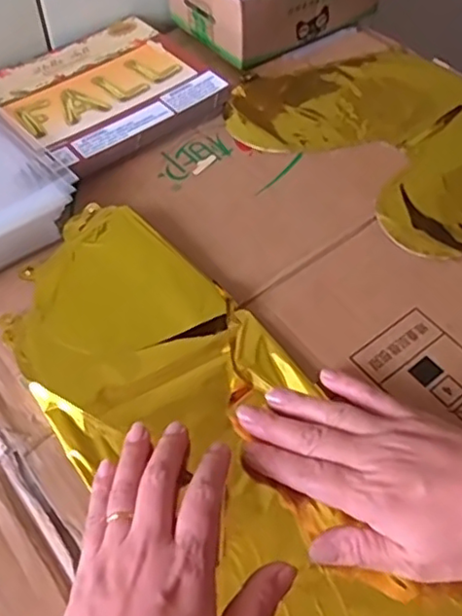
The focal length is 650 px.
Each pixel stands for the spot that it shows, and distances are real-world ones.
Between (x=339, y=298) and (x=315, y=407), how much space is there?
0.101 metres

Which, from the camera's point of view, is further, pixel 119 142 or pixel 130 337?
pixel 119 142

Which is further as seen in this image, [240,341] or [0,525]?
[240,341]

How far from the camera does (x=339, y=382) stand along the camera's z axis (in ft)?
1.329

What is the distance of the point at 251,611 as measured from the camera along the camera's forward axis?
0.324 metres

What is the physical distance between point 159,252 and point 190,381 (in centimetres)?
10.7

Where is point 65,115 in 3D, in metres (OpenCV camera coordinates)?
(-0.144, -0.168, 0.561)

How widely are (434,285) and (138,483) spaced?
0.819 feet

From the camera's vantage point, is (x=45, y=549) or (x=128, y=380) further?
(x=128, y=380)

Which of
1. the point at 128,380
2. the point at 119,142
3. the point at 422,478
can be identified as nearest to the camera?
the point at 422,478

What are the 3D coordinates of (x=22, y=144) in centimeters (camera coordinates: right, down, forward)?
(-17.1, -13.4, 52.8)

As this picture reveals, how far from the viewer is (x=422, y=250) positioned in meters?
0.483

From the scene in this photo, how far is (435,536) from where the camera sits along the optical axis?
13.03 inches

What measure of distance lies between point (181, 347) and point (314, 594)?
16.7cm

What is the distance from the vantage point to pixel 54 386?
0.413 metres

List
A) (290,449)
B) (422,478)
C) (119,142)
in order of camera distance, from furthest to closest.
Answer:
(119,142) → (290,449) → (422,478)

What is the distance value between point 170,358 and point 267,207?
15.7 centimetres

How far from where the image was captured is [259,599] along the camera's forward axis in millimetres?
328

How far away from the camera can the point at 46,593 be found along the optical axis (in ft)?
1.137

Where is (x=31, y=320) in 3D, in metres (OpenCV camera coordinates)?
(-0.136, 0.009, 0.443)

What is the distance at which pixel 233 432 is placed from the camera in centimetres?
40.1

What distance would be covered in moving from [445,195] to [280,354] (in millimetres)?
203

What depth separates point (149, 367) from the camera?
425 mm
